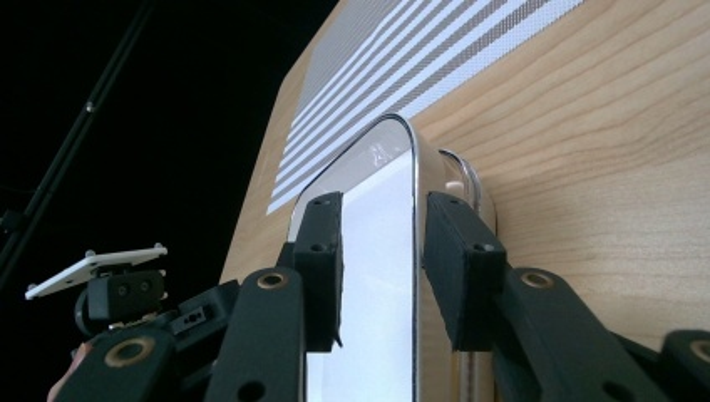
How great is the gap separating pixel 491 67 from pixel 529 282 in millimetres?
151

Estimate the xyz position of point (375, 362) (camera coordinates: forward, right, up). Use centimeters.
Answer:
(15.5, 0.9, -6.9)

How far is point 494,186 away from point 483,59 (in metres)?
0.081

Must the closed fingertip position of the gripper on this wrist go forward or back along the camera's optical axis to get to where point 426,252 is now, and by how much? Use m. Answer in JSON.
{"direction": "back", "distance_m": 0.024}

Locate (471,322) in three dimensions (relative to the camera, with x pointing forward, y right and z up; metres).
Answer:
(0.074, 0.024, -0.025)

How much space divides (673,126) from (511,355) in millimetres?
92

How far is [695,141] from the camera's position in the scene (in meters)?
0.101

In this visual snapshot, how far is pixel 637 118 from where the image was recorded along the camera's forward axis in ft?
0.382

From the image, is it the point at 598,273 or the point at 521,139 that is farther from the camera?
the point at 521,139

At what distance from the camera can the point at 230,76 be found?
1.269 metres

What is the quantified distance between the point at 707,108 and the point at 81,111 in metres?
1.360

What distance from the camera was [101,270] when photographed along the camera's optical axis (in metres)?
0.257

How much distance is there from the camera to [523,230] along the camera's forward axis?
0.456 feet

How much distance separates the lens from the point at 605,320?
10.4 centimetres

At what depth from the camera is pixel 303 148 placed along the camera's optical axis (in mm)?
441

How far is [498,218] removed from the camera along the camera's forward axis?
0.493 ft

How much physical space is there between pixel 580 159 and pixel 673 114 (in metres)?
0.028

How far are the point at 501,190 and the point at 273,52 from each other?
53.35 inches

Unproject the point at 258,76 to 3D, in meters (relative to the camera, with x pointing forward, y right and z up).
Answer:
(1.310, -0.345, 0.449)

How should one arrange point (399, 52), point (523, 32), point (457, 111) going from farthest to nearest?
point (399, 52), point (457, 111), point (523, 32)

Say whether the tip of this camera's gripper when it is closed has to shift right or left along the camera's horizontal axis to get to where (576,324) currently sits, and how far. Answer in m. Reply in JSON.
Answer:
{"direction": "right", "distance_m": 0.026}

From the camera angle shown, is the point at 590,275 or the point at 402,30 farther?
the point at 402,30

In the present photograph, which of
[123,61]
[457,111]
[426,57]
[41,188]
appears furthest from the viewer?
[123,61]

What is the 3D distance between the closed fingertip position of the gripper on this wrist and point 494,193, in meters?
0.069

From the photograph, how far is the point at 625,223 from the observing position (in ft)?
0.357

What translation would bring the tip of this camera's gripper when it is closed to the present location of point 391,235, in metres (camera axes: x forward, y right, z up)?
(0.057, 0.008, -0.010)
